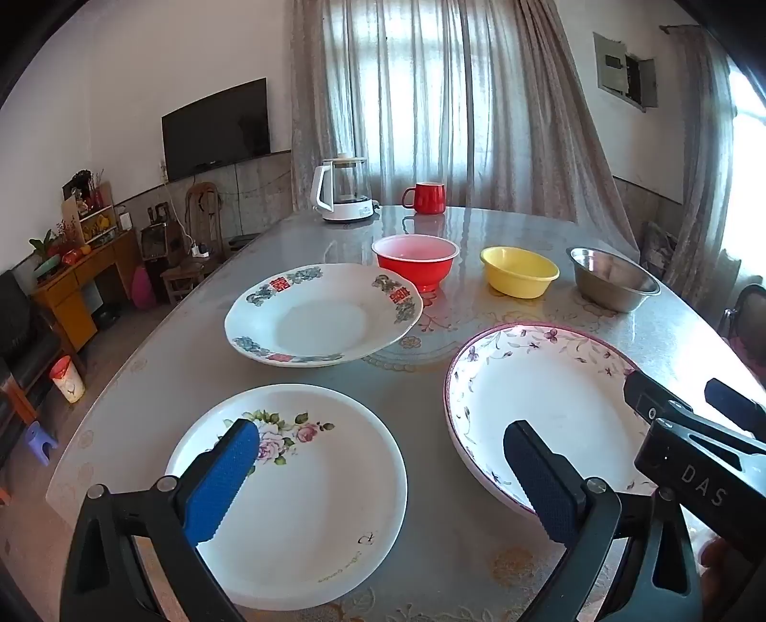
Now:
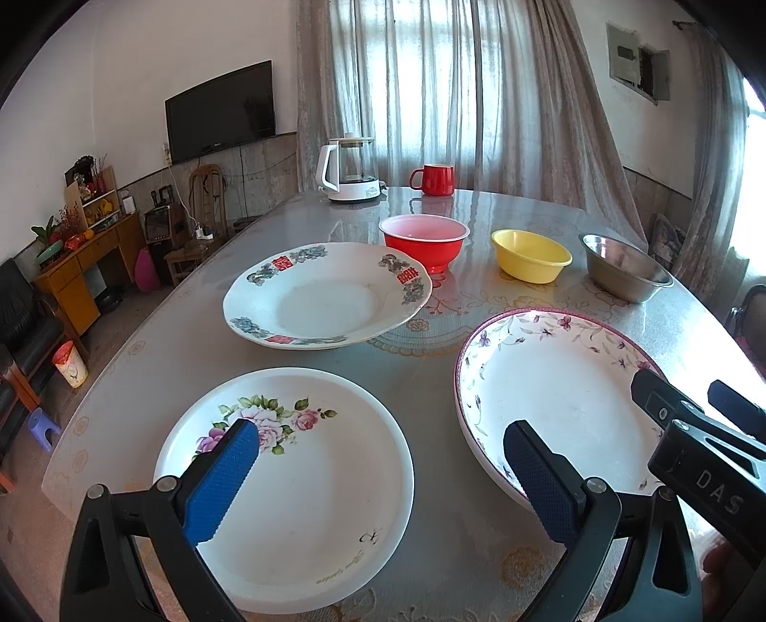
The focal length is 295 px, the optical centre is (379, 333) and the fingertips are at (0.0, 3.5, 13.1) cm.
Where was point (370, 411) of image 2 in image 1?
[366, 423]
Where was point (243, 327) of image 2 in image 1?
[244, 345]
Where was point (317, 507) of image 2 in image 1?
[316, 513]
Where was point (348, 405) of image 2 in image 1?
[345, 418]
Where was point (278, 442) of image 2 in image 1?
[280, 454]
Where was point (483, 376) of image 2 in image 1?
[472, 389]
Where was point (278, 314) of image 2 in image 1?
[277, 333]
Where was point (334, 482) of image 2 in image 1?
[333, 490]
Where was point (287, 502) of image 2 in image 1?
[287, 508]
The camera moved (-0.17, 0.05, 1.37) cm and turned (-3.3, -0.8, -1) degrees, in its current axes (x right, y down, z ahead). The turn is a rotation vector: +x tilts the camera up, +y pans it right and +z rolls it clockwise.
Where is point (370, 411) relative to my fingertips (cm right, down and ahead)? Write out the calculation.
Same point in image 1: (366, 423)
Lens distortion: small
With the camera's turn undone = (366, 423) rotated by (3.3, 0.8, 1) degrees = (369, 404)
Parallax in y = 404 − 411 = -7 px, too small to triangulate
Estimated depth ≈ 16.2 cm
Right of the camera = (x − centre x) × depth ÷ focal length = (370 − 379) × 16.2 ÷ 295 = -0.5 cm
Down from the camera = (y − centre y) × depth ÷ focal length = (411 − 333) × 16.2 ÷ 295 = 4.3 cm
Offset = (right, down, depth) − fingertips = (-0.5, 4.3, 16.2) − (0.0, 3.5, 13.1) = (-0.5, 0.8, 3.1) cm
Between the fingers? no
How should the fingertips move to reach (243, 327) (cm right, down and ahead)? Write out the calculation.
Same point in image 1: (244, 345)
Lens distortion: small
With the camera's turn undone = (244, 345) rotated by (3.3, 0.8, 1) degrees = (249, 326)
Parallax in x = 249 − 243 = 6 px, too small to triangulate
Estimated depth ≈ 21.5 cm
Right of the camera ≈ -10.7 cm
Down from the camera ≈ -0.5 cm
Offset = (right, down, depth) − fingertips = (-10.7, -0.5, 21.5) − (0.0, 3.5, 13.1) = (-10.7, -4.0, 8.4) cm
Between the fingers? no
